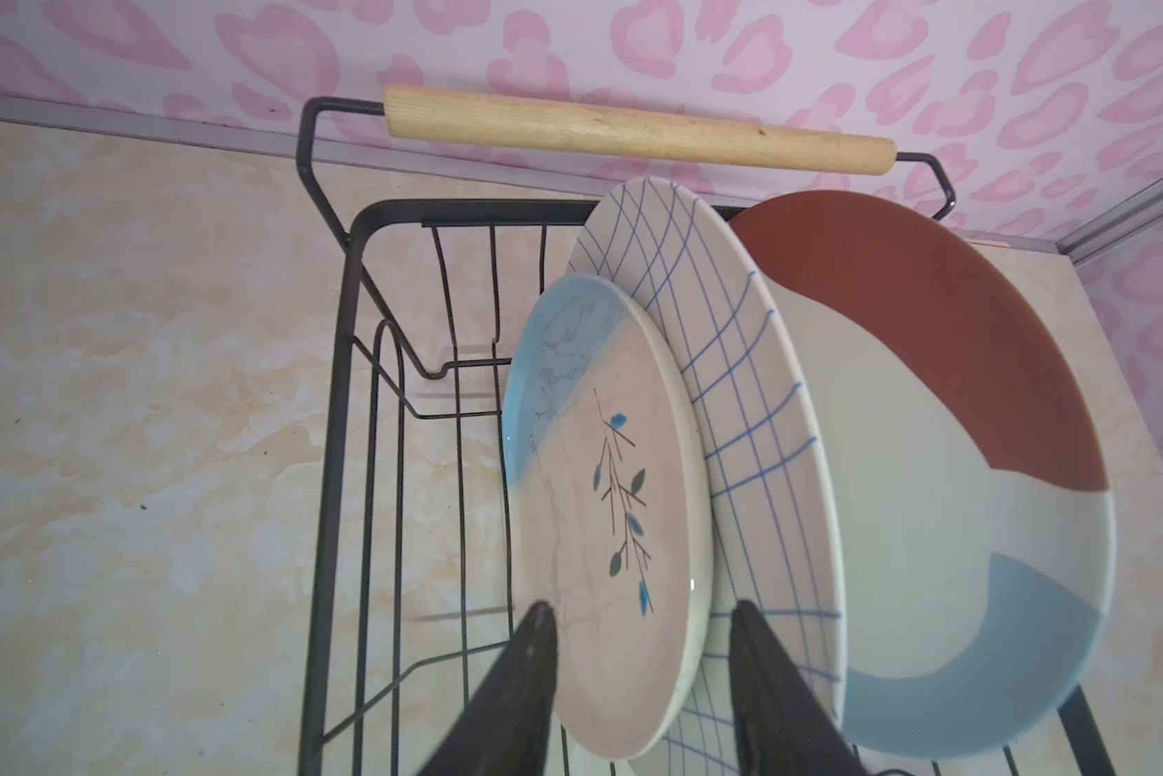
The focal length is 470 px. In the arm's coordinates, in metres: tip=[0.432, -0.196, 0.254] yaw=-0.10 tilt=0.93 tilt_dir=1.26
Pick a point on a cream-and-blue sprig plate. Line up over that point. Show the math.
Cream-and-blue sprig plate: at (606, 463)
Spot straight below the gripper: (533, 608)
Error right in the picture ≈ 0.012 m
Error up in the picture ≈ 0.052 m
Picture right, in the arm's axes = (cos(yaw), sin(yaw)) = (cos(-0.10), sin(-0.10)) = (0.995, -0.100)
Picture up, in the arm's axes = (-sin(yaw), cos(yaw)) = (0.100, 0.995)
Move = error right · picture right + error up · picture up = 0.012 · (0.995, -0.100) + 0.052 · (0.100, 0.995) = (0.017, 0.051) m
Goal = tip + move = (0.432, -0.196) + (0.017, 0.051) = (0.449, -0.145) m
Length of the move = √(0.017² + 0.051²) = 0.054 m
Lined up before moving (within 0.02 m)? 0.054 ≥ 0.02, so no
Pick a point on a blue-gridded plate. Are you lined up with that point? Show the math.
Blue-gridded plate: at (741, 408)
Spot straight below the gripper: (533, 608)
Error right in the picture ≈ 0.029 m
Error up in the picture ≈ 0.048 m
Picture right, in the arm's axes = (cos(yaw), sin(yaw)) = (cos(-0.10), sin(-0.10)) = (0.995, -0.100)
Picture up, in the arm's axes = (-sin(yaw), cos(yaw)) = (0.100, 0.995)
Move = error right · picture right + error up · picture up = 0.029 · (0.995, -0.100) + 0.048 · (0.100, 0.995) = (0.034, 0.045) m
Goal = tip + move = (0.432, -0.196) + (0.034, 0.045) = (0.466, -0.151) m
Length of the move = √(0.034² + 0.045²) = 0.056 m
Lined up (within 0.02 m)? 0.056 ≥ 0.02, so no
